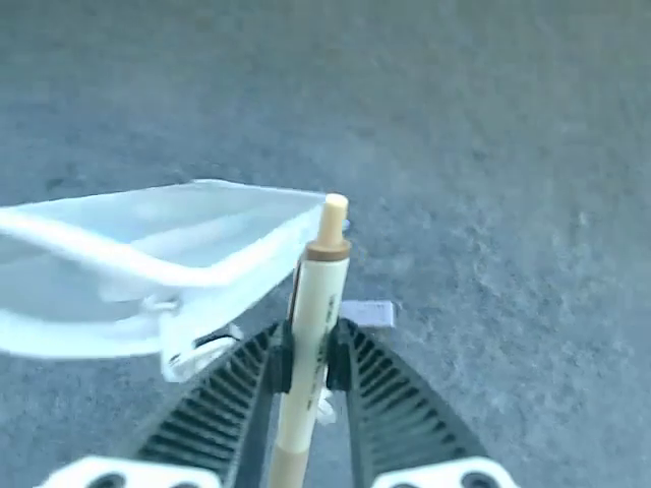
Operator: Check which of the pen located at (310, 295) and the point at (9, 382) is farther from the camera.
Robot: point at (9, 382)
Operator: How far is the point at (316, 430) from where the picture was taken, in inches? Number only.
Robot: 11.7
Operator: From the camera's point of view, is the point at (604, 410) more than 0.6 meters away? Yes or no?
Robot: No.
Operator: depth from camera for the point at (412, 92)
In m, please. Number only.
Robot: 0.345
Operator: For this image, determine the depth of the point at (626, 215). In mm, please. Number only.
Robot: 290
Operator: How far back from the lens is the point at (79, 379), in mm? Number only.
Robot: 341
